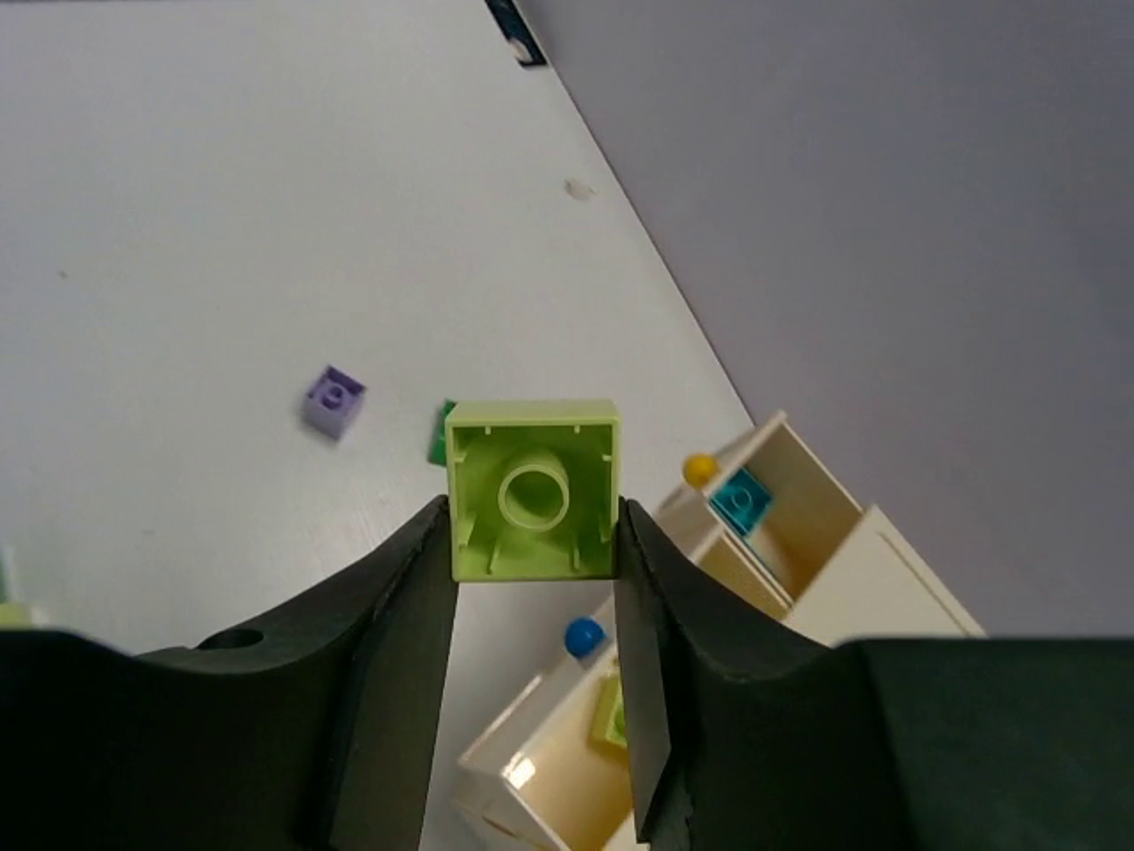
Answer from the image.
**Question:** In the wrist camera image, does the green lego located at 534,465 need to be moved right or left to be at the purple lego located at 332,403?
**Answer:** Left.

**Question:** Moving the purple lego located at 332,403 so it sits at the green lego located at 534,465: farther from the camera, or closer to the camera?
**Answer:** Closer.

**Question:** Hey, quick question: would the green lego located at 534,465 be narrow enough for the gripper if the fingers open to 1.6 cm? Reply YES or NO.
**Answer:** NO.

